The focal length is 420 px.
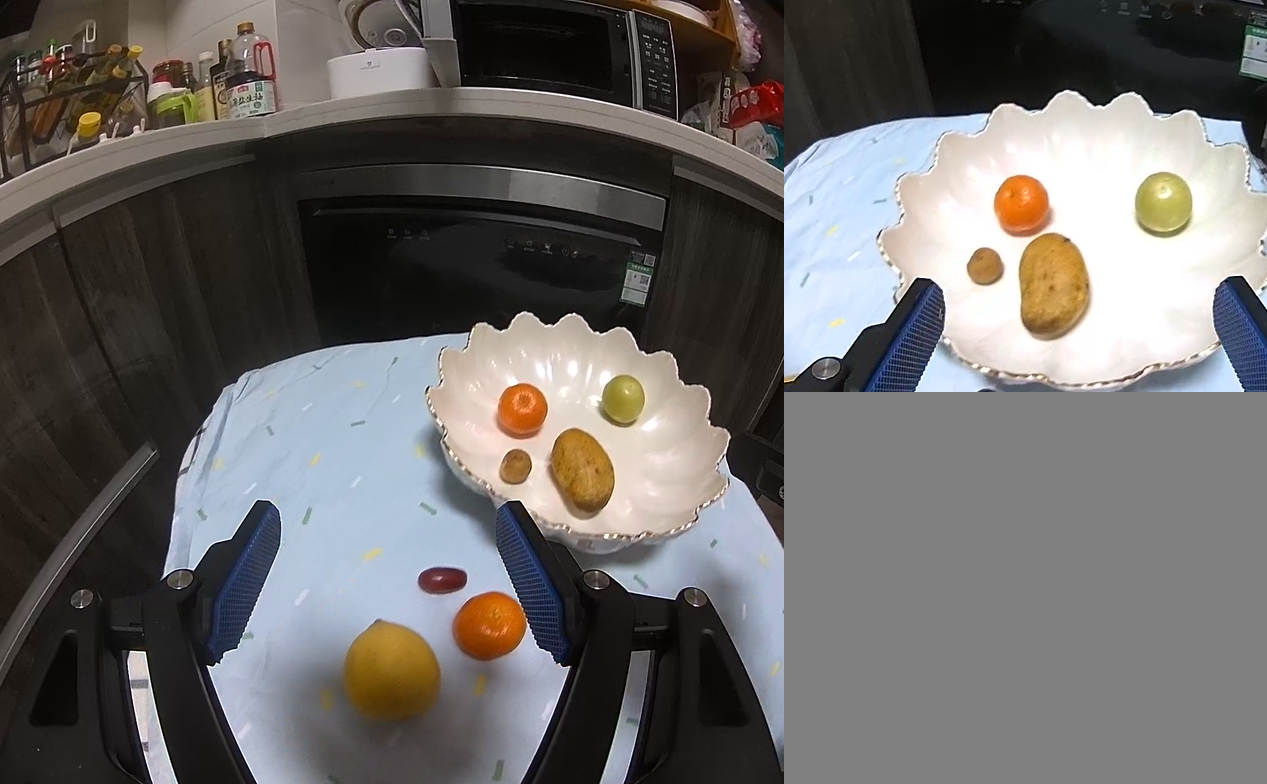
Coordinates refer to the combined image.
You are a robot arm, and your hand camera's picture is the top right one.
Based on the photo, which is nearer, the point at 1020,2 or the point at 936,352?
the point at 936,352

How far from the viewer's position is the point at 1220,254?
288 millimetres

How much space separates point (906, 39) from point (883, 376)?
0.73 metres

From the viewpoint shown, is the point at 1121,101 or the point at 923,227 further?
the point at 1121,101

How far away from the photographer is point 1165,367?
7.77 inches

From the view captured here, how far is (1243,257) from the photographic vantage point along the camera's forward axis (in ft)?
0.85

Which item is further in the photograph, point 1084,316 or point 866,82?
point 866,82

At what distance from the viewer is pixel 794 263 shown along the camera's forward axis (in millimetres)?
360

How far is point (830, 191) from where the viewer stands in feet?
1.43

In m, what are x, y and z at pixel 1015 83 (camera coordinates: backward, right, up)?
(-0.652, -0.018, 0.179)

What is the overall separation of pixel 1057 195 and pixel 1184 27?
0.26 meters

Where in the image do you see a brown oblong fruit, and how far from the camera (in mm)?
(1053, 284), 273 mm

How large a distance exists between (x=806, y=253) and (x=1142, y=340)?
0.32 m

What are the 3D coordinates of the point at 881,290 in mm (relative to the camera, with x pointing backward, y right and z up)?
(-335, -123, -80)

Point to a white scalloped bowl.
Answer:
(1202,312)

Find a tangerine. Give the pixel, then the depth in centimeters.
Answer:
[1022,204], 33.5 centimeters

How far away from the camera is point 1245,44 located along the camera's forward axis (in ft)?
1.35

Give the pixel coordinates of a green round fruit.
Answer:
[1163, 204]

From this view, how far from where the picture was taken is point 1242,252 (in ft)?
0.86

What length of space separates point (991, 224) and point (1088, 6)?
317mm

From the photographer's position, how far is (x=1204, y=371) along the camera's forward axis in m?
0.24
